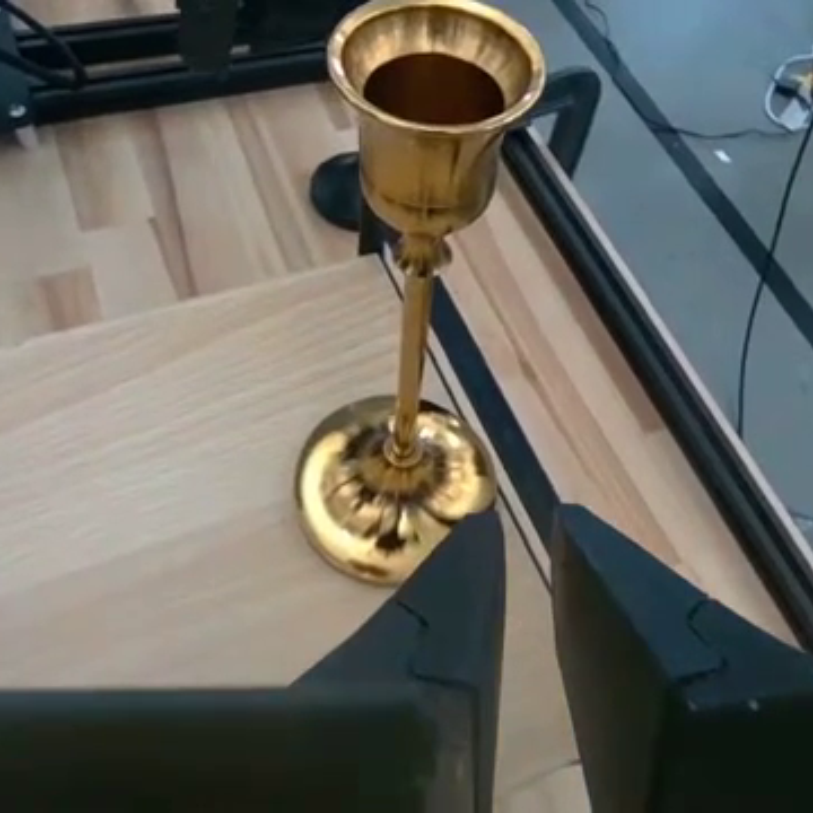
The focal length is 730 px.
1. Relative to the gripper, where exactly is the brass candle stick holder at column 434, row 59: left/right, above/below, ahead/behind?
The fingertips need to go 15 mm to the left, 68 mm up and 47 mm forward.
